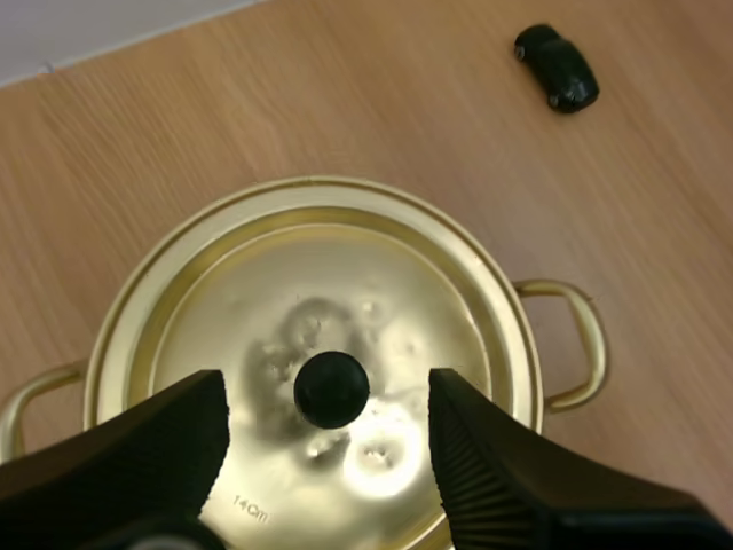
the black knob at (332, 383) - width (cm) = 2.6
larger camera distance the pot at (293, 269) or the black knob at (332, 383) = pot
